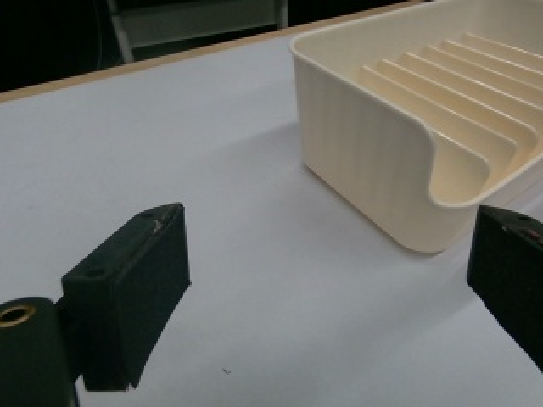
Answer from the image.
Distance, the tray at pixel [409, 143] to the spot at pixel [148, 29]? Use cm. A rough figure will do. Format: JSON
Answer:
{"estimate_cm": 161}
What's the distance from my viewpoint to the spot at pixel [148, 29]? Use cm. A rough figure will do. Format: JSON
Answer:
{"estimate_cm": 151}
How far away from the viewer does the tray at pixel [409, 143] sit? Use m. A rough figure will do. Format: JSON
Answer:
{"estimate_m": 0.17}
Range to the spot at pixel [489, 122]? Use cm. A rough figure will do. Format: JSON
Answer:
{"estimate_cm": 22}
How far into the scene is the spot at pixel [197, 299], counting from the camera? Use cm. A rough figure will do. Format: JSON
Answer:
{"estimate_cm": 20}
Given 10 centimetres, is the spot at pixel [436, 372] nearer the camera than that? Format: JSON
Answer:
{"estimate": false}
